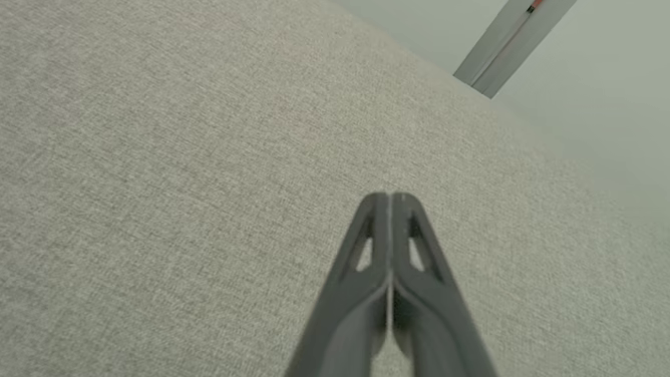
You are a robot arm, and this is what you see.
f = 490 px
> Say the depth of the surface at (48,57). I need it in cm.
22.8
> what is distance between the surface at (620,302) and the surface at (427,36)
I need it in cm.
54.1
> how much behind the surface at (511,151) is the surface at (427,36)
I need it in cm.
36.5
> From where this photo was taken, how far away is the surface at (620,302)? I need it in cm.
29.6
> How do the surface at (38,366) and the surface at (253,108) compare, which is closer to the camera?
surface at (38,366)
> Say the depth of the surface at (187,167). I need it in cm.
21.9
> How far would I have to move to get from the surface at (48,57) to the surface at (187,167) in a straight line? I need it in cm.
8.3
